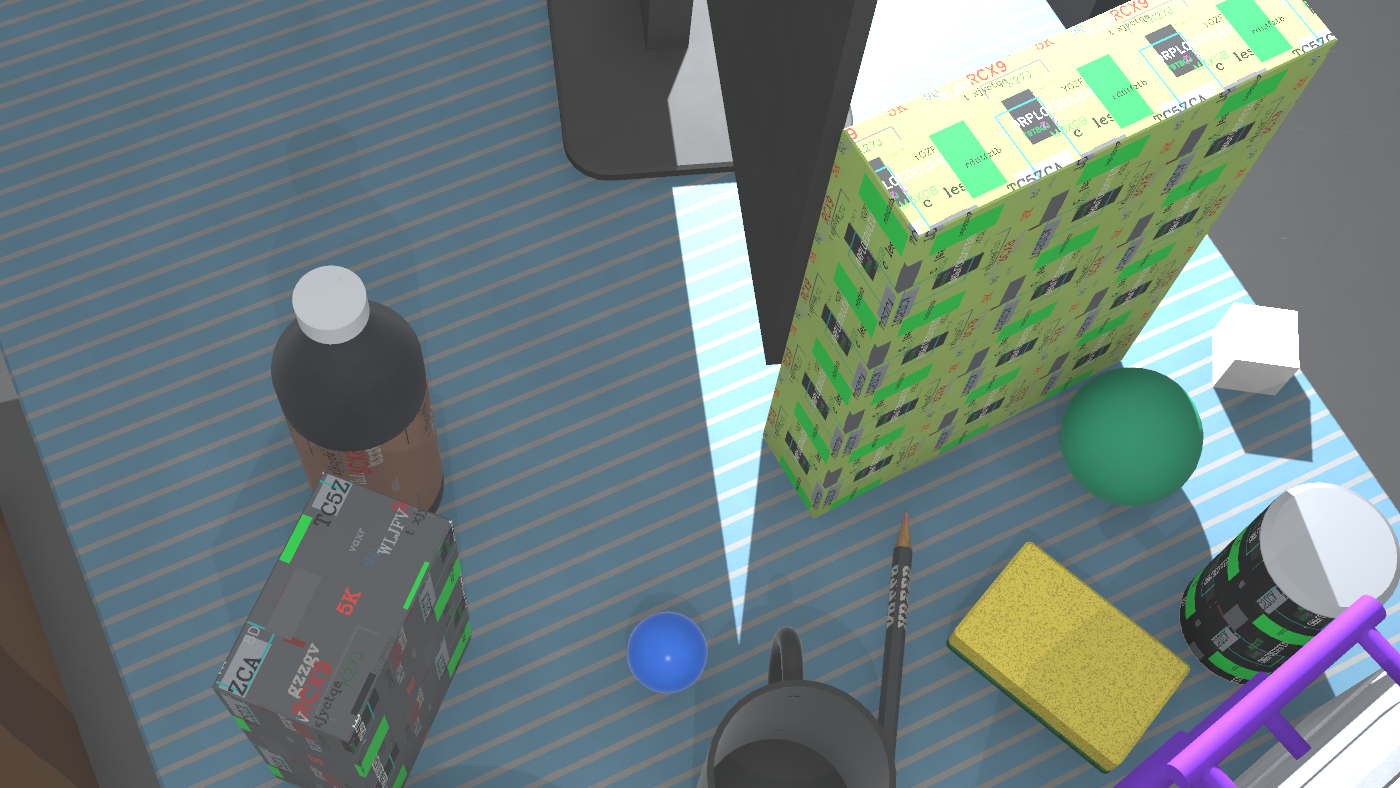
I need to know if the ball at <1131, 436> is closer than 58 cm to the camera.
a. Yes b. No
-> b
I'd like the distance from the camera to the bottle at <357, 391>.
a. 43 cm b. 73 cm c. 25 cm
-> b
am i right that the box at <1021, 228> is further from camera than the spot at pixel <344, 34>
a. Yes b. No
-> b
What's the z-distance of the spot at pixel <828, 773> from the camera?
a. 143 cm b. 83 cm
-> b
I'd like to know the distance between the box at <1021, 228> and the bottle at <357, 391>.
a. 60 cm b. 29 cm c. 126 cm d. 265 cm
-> b
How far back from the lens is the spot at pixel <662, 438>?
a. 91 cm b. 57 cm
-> a
